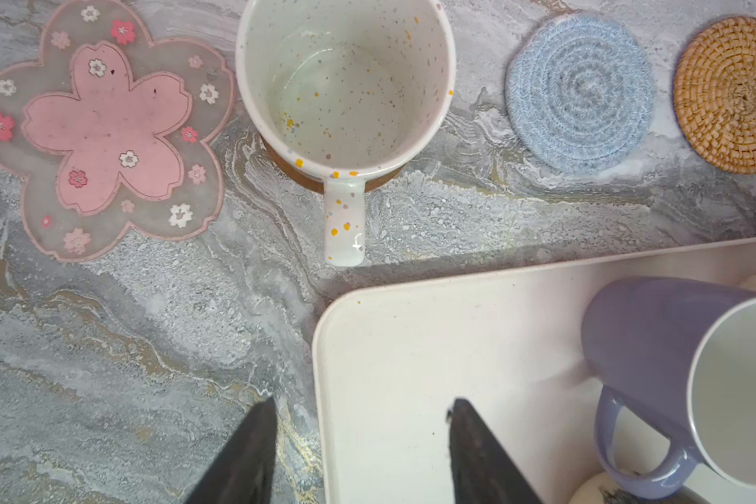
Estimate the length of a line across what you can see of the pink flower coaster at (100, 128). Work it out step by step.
Actual size ~ 15.2 cm
Opposite edges: (53, 14), (177, 240)
Size in pixels = sqrt((177 - 53)**2 + (240 - 14)**2) = 258 px
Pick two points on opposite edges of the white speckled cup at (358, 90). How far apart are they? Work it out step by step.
Actual size ~ 8.6 cm
Opposite edges: (265, 141), (453, 40)
Size in pixels = sqrt((453 - 265)**2 + (141 - 40)**2) = 213 px
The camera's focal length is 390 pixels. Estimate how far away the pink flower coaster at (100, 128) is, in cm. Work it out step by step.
Depth = focal length * actual size / size in pixels = 390 * 15.2 / 258 = 23.0 cm
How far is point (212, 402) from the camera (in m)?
0.25
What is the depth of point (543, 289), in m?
0.27
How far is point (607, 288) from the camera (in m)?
0.27
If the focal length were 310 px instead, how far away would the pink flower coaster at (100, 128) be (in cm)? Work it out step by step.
Depth = focal length * actual size / size in pixels = 310 * 15.2 / 258 = 18.3 cm
